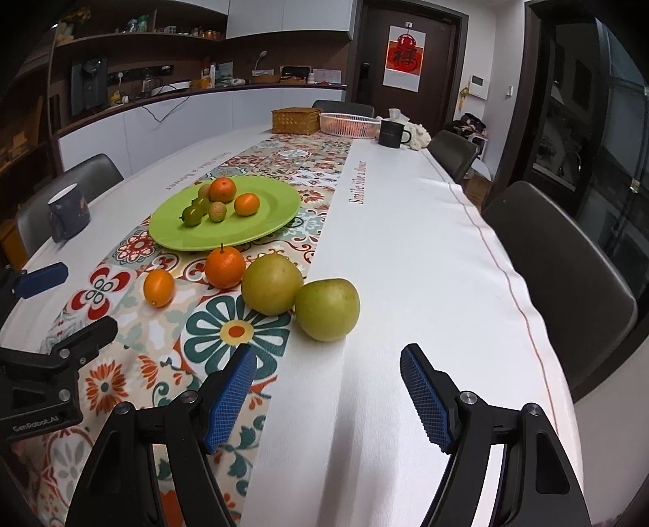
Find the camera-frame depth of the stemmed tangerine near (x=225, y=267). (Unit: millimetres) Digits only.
211

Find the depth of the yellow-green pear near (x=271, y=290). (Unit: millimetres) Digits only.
185

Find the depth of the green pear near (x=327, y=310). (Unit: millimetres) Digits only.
171

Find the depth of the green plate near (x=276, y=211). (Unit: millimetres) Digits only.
324

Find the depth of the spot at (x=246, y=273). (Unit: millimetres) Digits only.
195

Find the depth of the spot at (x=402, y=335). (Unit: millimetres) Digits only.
208

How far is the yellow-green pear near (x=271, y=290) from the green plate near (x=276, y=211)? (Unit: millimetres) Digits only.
174

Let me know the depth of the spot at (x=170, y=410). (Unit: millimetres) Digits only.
62

